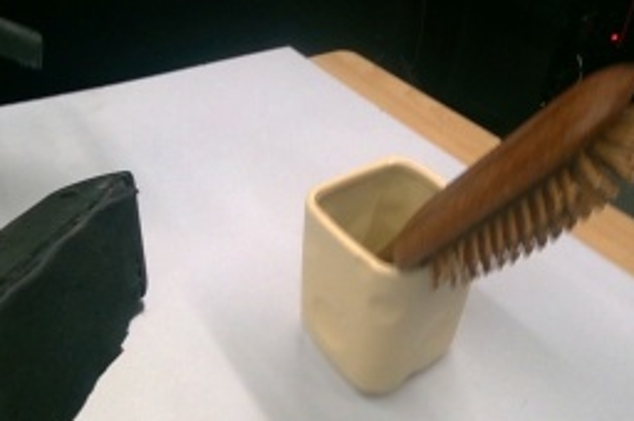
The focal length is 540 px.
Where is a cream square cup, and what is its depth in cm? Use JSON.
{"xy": [380, 320], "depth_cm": 27.7}
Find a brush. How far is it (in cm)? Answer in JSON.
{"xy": [553, 172], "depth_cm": 20.6}
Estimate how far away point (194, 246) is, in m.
0.414
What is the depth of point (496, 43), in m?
1.693
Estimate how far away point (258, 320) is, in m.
0.361
